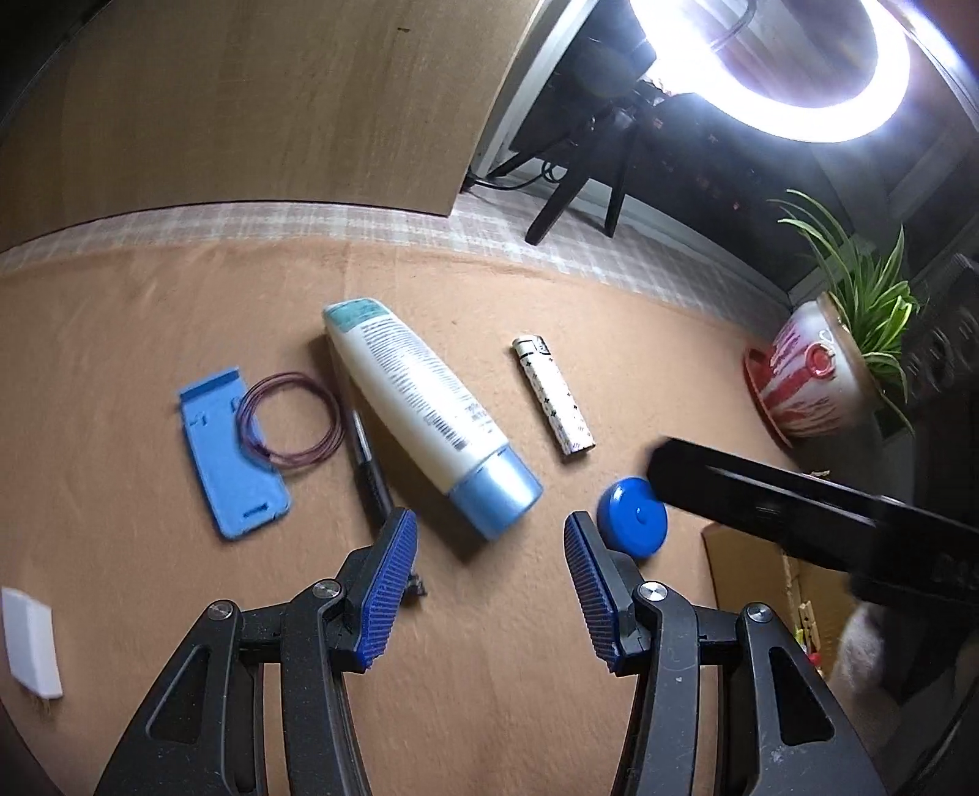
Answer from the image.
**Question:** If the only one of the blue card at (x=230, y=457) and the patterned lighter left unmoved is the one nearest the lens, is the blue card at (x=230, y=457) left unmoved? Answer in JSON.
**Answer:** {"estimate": "yes"}

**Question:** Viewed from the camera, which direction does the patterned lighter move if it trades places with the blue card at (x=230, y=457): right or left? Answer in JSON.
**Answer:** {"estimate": "left"}

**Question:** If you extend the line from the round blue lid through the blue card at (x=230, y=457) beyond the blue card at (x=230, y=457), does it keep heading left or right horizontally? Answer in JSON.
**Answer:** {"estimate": "left"}

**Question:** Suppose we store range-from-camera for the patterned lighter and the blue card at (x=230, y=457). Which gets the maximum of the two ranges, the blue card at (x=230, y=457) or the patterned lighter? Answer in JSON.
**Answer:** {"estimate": "the patterned lighter"}

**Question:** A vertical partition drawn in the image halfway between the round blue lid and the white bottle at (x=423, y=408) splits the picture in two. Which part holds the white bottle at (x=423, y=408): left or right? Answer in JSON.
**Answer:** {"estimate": "left"}

